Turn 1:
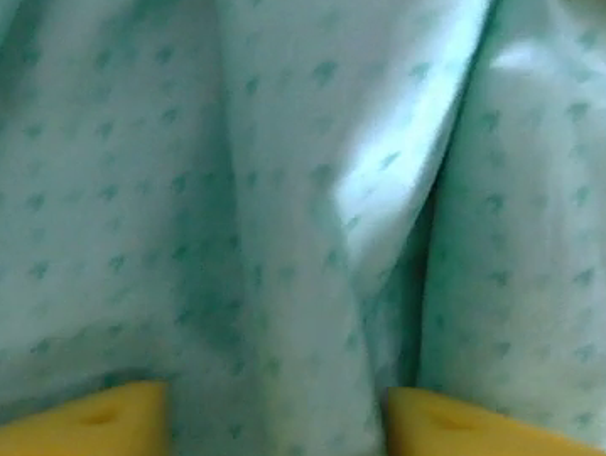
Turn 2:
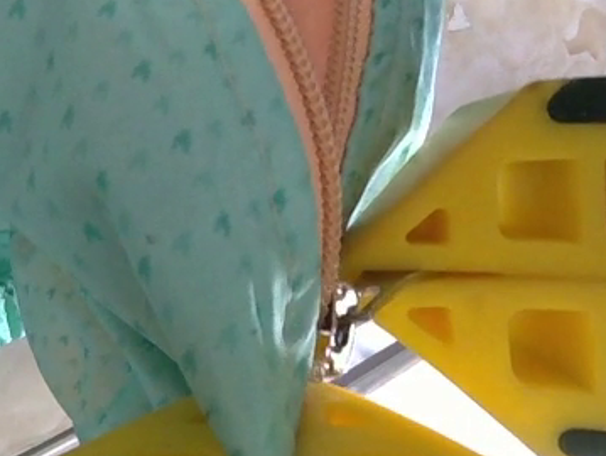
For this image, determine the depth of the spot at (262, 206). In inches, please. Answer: 2.8 inches
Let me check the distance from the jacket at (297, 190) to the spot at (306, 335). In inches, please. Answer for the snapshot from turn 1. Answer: 0.7 inches
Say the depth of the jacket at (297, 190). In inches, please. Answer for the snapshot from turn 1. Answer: 3.0 inches
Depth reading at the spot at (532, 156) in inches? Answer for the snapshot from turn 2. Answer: 3.4 inches
